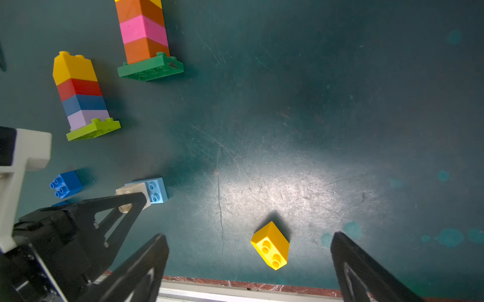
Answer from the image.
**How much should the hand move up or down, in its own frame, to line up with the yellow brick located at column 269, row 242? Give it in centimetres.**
Down by 7.1 centimetres

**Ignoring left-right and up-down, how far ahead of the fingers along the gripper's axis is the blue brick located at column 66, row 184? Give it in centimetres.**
16.1 centimetres

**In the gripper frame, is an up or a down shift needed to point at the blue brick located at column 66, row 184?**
Down

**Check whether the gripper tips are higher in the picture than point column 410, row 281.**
Yes

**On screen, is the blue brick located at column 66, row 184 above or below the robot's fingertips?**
Above

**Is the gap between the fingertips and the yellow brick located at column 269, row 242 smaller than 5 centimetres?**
No

